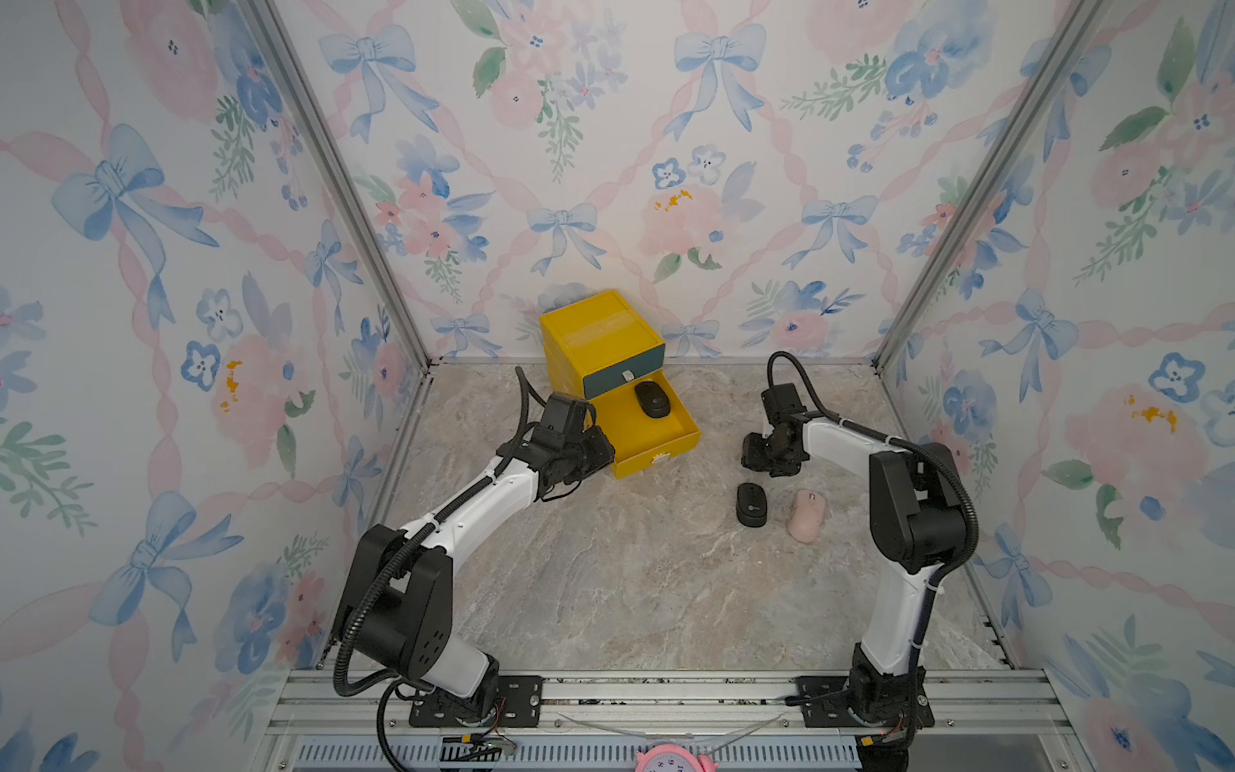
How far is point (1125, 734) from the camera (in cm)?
66.4
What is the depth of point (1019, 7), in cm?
72.0
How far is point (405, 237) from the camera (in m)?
1.01
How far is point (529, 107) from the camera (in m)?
0.82
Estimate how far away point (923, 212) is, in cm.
97.2
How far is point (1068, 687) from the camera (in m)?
0.74
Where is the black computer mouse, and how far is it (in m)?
(752, 498), 0.978 m
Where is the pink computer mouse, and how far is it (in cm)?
(805, 516), 94.2 cm
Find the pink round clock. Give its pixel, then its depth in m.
(660, 757), 0.691 m
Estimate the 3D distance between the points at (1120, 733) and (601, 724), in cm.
73.4
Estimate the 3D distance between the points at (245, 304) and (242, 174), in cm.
18.6
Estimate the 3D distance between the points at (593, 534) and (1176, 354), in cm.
87.7
